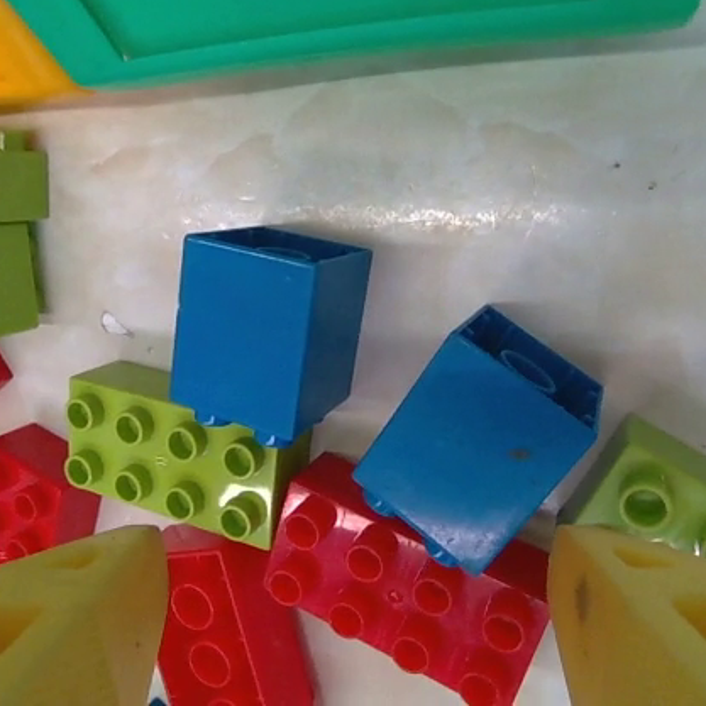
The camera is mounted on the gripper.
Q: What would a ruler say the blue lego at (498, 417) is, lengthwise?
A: Along its longest axis, the blue lego at (498, 417) measures 4.9 centimeters.
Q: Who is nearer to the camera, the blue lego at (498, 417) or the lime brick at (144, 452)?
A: Out of the blue lego at (498, 417) and the lime brick at (144, 452), closest to the camera is the blue lego.
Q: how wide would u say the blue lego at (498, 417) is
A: The real-world width of the blue lego at (498, 417) is close to 3.1 centimeters.
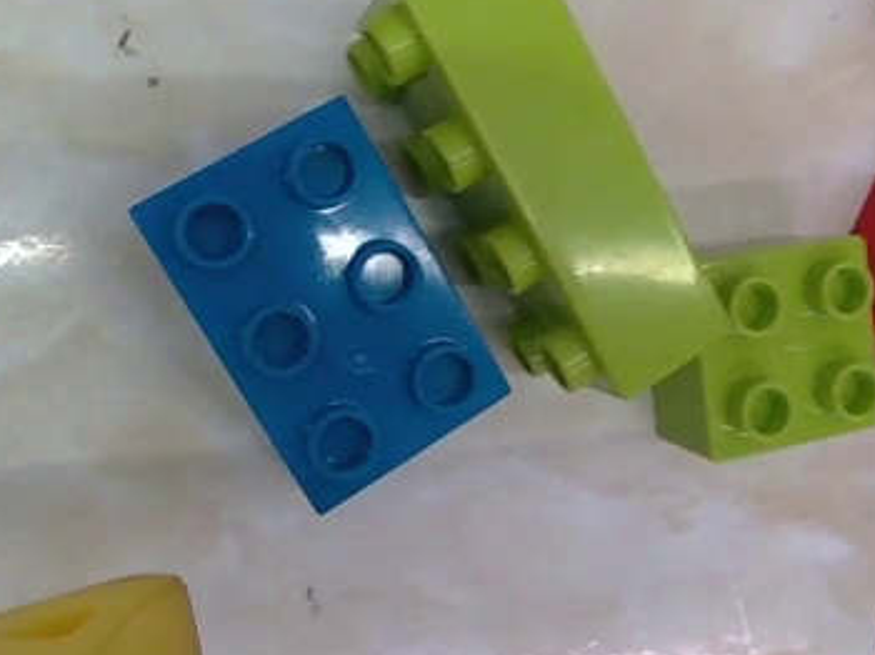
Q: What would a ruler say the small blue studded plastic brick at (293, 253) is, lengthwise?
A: Along its longest axis, the small blue studded plastic brick at (293, 253) measures 4.7 centimeters.
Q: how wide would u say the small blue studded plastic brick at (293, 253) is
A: The real-world width of the small blue studded plastic brick at (293, 253) is close to 3.0 centimeters.
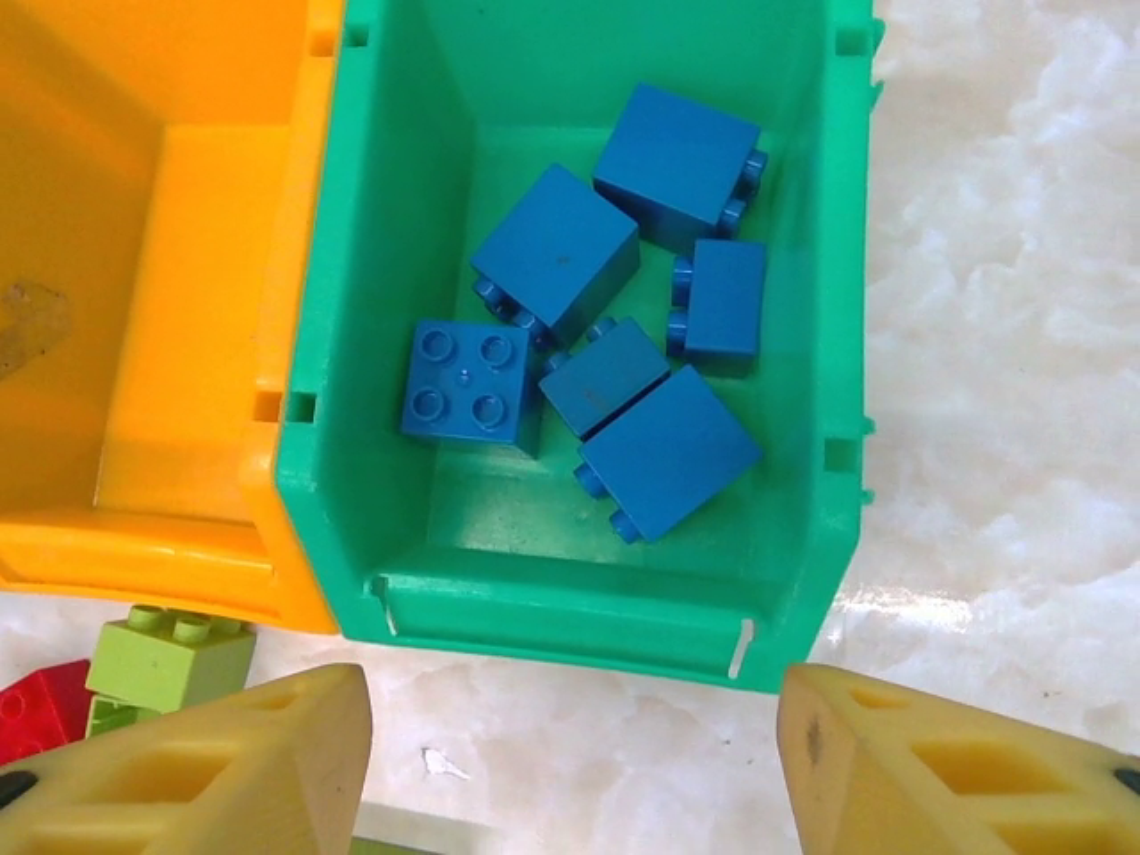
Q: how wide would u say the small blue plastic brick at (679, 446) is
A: The real-world width of the small blue plastic brick at (679, 446) is close to 3.7 centimeters.
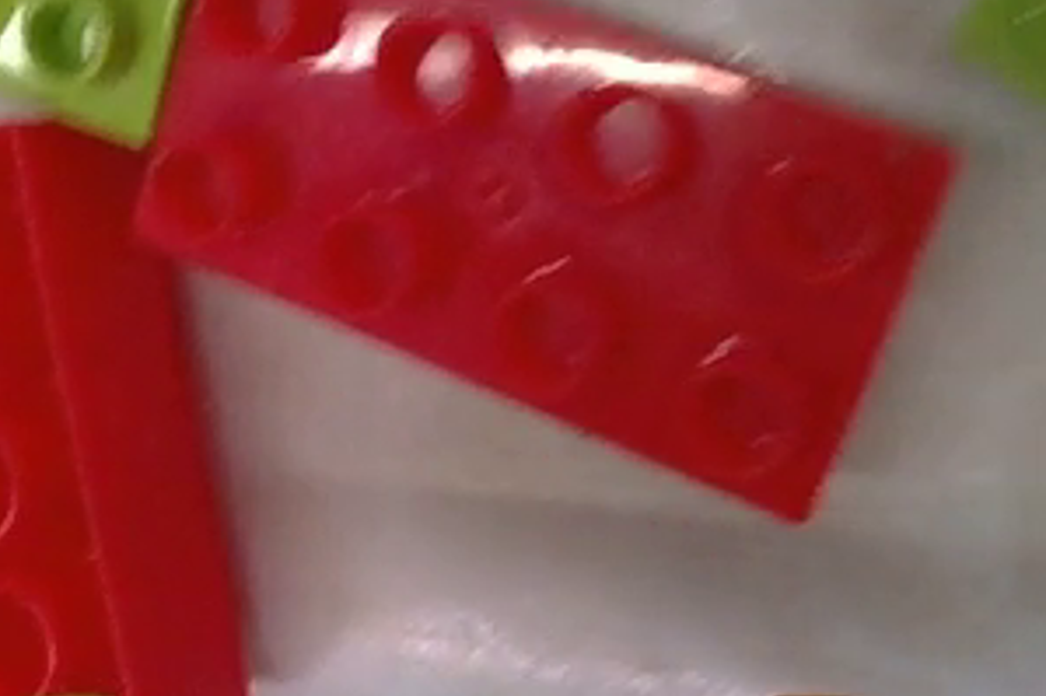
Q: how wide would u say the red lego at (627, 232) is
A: The real-world width of the red lego at (627, 232) is close to 3.1 centimeters.
